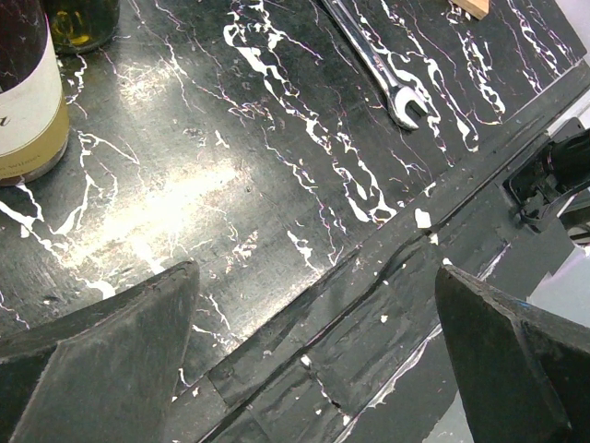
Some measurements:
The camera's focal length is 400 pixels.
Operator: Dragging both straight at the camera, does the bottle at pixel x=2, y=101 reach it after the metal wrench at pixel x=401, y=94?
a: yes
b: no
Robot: b
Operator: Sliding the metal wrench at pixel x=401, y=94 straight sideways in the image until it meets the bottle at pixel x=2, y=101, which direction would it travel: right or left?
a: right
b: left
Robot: b
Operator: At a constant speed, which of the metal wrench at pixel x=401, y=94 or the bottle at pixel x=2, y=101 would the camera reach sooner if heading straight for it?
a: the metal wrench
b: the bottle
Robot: b
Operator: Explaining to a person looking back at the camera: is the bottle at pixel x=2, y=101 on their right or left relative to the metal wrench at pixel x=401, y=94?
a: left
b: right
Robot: b
